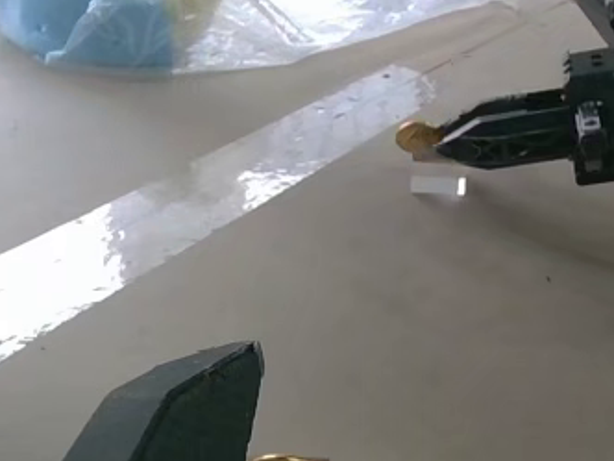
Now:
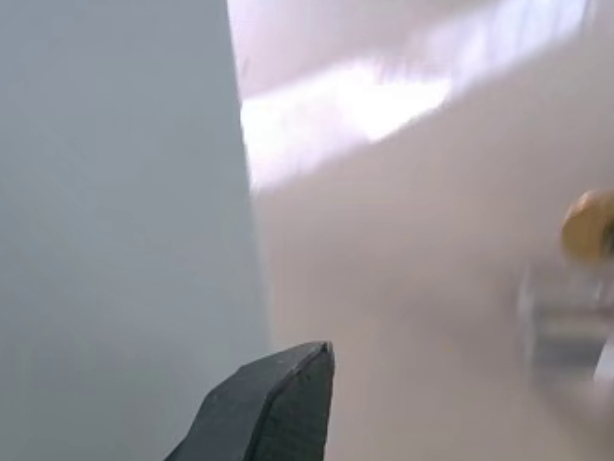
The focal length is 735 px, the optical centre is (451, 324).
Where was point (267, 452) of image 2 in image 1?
on the gripper
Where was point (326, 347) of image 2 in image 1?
on the gripper
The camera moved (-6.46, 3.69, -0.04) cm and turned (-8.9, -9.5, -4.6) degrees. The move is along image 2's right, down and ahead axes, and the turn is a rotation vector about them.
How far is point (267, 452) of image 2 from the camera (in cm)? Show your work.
In image 1: it moves with the camera, so can't triangulate
Depth by eye ~ 7.0 cm
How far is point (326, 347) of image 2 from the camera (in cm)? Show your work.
In image 1: it moves with the camera, so can't triangulate
Depth by eye ~ 9.9 cm
